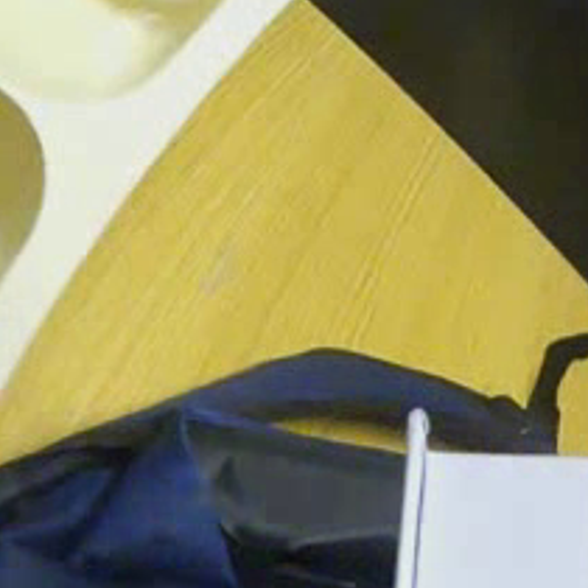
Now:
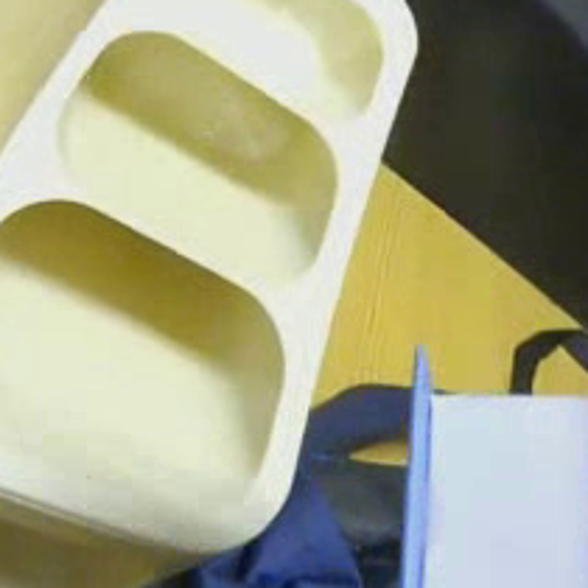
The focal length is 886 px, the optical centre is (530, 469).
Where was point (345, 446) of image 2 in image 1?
[270, 411]
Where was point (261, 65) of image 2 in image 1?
out of view
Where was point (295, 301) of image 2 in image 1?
[85, 121]
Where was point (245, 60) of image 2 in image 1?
out of view
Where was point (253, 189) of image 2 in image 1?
out of view
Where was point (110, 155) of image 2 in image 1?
out of view
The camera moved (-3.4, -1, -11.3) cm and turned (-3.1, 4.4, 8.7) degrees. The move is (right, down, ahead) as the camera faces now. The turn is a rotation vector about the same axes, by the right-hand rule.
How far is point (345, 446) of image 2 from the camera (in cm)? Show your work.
Match in image 1: (270, 411)
Lens distortion: too large to triangulate
Depth: about 39.6 cm
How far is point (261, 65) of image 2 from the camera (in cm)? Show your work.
Match in image 1: out of view, so can't triangulate
Depth: about 24.1 cm
